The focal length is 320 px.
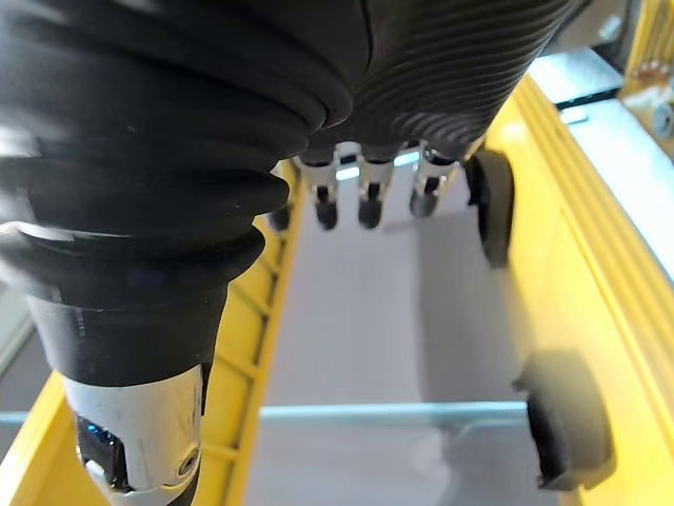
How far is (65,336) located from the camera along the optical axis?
0.054 metres

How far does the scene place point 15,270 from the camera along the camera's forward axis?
0.046m

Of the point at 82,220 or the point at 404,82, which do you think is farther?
the point at 404,82

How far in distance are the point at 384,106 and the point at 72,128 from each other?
6.8cm

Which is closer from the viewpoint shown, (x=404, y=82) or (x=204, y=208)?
(x=204, y=208)

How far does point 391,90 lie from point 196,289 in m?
0.063

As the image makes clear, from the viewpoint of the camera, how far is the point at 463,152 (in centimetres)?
11.1

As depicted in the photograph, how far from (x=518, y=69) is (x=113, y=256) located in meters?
0.089

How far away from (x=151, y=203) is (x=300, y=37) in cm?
3.2

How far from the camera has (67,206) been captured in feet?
0.135

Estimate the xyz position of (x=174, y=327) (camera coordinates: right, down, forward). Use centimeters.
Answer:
(-2.9, 1.1, 6.0)

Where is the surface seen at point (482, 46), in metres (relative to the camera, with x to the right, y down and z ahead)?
(0.031, -0.045, 0.064)

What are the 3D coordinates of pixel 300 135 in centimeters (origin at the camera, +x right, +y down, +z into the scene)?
(-0.6, -2.6, 6.4)

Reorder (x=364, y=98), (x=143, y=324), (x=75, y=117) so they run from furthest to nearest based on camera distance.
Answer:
(x=364, y=98)
(x=143, y=324)
(x=75, y=117)

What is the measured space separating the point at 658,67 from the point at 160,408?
1168mm

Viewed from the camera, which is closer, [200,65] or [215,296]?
[200,65]

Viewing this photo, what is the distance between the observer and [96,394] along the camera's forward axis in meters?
0.061

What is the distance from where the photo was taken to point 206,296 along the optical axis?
0.199 feet

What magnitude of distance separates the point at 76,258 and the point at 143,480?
0.058 meters

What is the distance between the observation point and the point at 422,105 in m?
0.082

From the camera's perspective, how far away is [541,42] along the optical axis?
0.214 feet

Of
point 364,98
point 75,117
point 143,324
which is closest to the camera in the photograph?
point 75,117

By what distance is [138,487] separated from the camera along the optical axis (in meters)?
0.074
